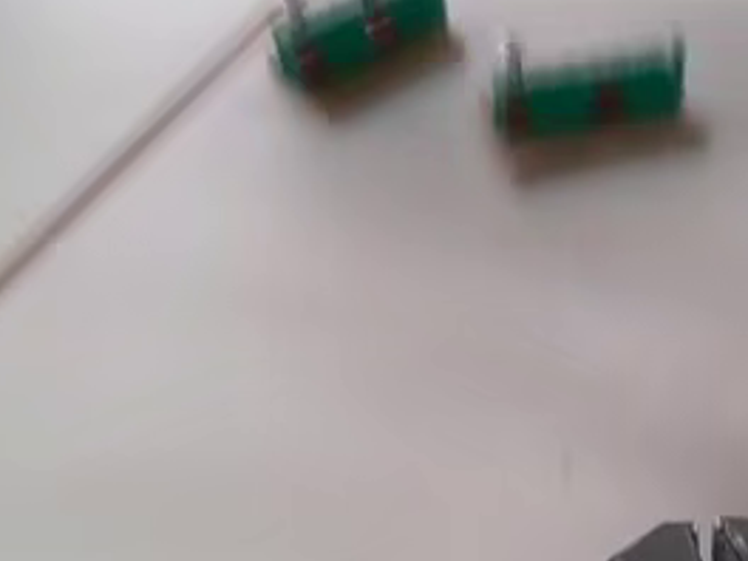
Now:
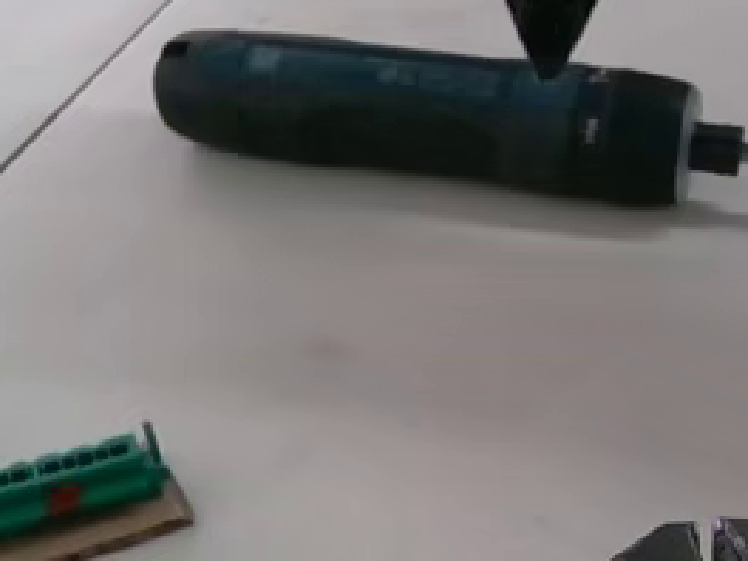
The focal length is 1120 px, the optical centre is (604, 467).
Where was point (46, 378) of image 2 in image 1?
[552, 4]
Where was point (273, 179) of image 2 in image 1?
out of view
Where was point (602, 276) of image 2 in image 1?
out of view
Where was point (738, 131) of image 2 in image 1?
out of view
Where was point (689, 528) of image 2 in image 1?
on the gripper
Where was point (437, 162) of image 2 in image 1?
out of view
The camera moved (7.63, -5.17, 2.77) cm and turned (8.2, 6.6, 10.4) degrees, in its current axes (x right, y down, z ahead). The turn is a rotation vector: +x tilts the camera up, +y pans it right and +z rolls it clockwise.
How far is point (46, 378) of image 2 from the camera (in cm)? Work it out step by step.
In image 1: (552, 4)
Lens distortion: small
Without the rotation = (552, 4) rotated by (-8.2, -6.6, -10.4) degrees = (361, 204)
Parallax in x = 361 - 46 = 315 px
Pixels from centre = 361 - 604 = -243 px
Depth = (focal length * move right - pixels from centre * move ahead) / parallax = (1120 * 7.63 - (-243) * 2.77) / 315 = (8545.6 - (-673.11)) / 315 = 9218.71 / 315 = 29.3 cm
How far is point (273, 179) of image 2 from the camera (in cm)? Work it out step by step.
In image 1: out of view, so can't triangulate
Estimated depth: about 35.9 cm
